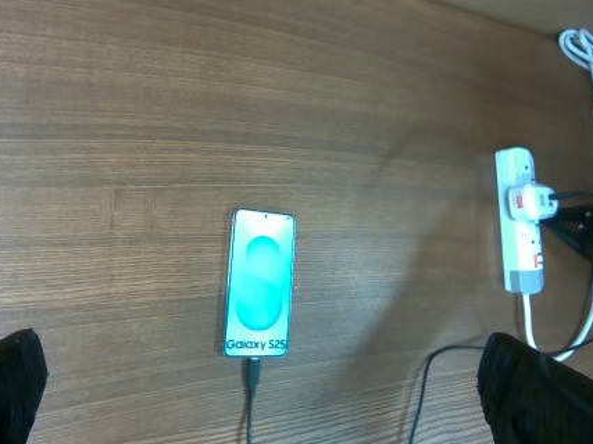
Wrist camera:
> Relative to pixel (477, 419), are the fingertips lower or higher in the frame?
higher
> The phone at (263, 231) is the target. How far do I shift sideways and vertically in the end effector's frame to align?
left by 0.6 cm, down by 16.4 cm
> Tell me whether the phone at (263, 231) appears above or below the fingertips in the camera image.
above
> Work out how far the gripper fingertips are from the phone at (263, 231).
36.8 cm
